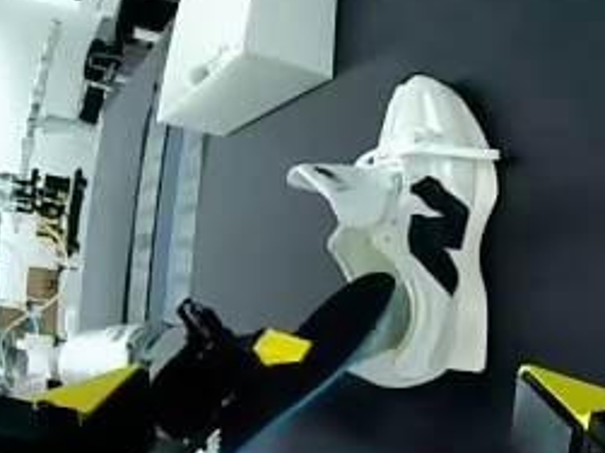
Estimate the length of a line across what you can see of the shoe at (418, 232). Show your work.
Real size ≈ 14.3 cm
Edges: (337, 260), (493, 208)
Size in the image = √((493 − 337)² + (260 − 208)²) = 164 px
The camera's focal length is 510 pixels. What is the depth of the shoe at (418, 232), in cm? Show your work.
Depth = focal length × real size ÷ size in the image = 510 × 14.3 ÷ 164 = 44.5 cm
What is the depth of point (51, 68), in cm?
382.7
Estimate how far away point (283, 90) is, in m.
0.737
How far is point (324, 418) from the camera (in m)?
0.587
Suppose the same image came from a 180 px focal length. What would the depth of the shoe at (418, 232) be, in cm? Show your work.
Depth = focal length × real size ÷ size in the image = 180 × 14.3 ÷ 164 = 15.7 cm
